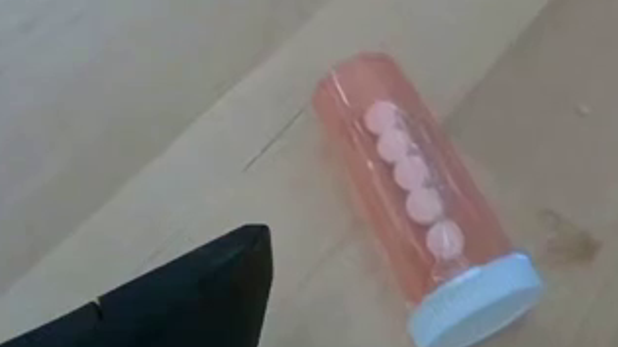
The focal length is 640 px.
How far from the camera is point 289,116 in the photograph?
0.159m

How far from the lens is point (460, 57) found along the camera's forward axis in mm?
164

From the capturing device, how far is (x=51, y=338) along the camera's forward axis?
0.244ft

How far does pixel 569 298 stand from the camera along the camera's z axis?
0.131m

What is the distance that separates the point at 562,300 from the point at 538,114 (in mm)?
48

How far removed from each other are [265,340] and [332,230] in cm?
2.7

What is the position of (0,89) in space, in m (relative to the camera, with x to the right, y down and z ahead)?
(-0.074, -0.021, 0.169)

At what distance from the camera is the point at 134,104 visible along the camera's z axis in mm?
164

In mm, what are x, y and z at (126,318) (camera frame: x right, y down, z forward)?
(-20, 17, 78)

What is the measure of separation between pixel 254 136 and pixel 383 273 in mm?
46

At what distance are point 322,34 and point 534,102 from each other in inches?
2.32

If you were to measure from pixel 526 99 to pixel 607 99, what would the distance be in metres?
0.022

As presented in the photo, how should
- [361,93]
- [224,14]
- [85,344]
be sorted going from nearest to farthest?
[85,344] < [361,93] < [224,14]

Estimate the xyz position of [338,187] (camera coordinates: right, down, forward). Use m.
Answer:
(0.007, 0.003, 0.149)

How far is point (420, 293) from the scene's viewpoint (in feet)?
0.425

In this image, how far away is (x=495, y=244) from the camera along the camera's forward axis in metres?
0.130

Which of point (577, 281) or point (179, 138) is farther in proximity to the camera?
point (179, 138)

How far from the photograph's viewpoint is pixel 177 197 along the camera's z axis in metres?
0.151

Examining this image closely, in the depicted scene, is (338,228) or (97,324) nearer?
(97,324)

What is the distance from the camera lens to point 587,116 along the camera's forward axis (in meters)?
0.153

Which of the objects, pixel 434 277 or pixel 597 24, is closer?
pixel 434 277

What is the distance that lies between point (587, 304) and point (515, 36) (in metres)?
0.076

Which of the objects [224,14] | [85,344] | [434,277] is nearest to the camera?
[85,344]
